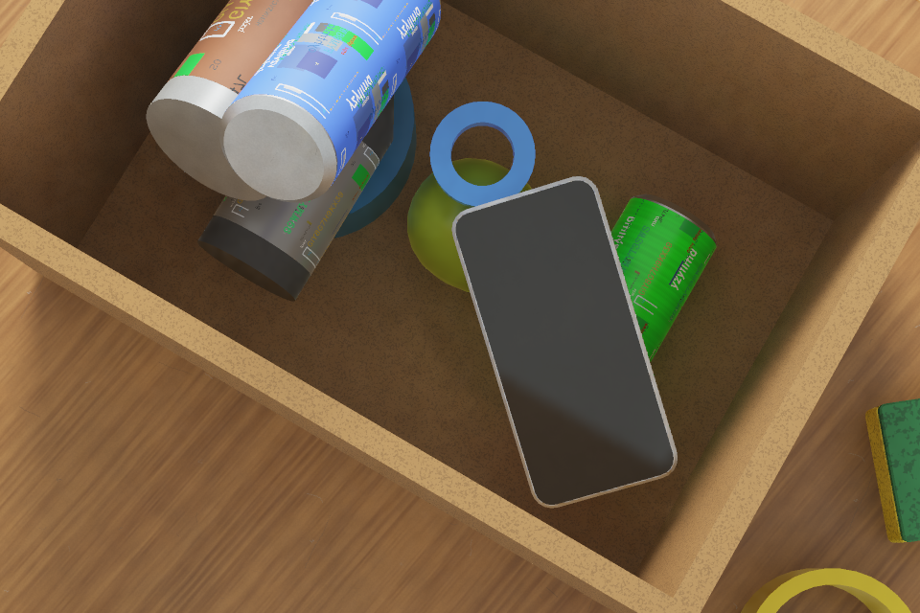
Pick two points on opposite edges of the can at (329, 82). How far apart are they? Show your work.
True size ≈ 5.2 cm
Edge pixels: (277, 47), (378, 116)
Size in the image = √((378 − 277)² + (116 − 47)²) = 122 px
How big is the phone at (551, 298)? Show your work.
True size ≈ 15.6 cm
Edge pixels: (519, 192), (609, 491)
Size in the image = √((609 − 519)² + (491 − 192)²) = 312 px
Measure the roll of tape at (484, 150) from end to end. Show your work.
True size ≈ 5.2 cm
Edge pixels: (431, 167), (531, 136)
Size in the image = √((531 − 431)² + (167 − 136)²) = 105 px
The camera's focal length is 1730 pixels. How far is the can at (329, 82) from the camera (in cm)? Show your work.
Distance = focal length × true size ÷ size in the image = 1730 × 5.2 ÷ 122 = 73.7 cm
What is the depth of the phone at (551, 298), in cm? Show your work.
Distance = focal length × true size ÷ size in the image = 1730 × 15.6 ÷ 312 = 86.5 cm
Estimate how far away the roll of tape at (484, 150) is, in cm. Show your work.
Distance = focal length × true size ÷ size in the image = 1730 × 5.2 ÷ 105 = 85.7 cm
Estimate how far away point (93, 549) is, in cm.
93.7
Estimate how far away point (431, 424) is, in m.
0.943
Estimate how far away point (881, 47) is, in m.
0.977
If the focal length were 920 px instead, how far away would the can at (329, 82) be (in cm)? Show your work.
Distance = focal length × true size ÷ size in the image = 920 × 5.2 ÷ 122 = 39.2 cm
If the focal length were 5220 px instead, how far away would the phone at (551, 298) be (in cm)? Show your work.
Distance = focal length × true size ÷ size in the image = 5220 × 15.6 ÷ 312 = 261.0 cm
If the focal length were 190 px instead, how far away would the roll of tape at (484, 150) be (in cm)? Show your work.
Distance = focal length × true size ÷ size in the image = 190 × 5.2 ÷ 105 = 9.4 cm
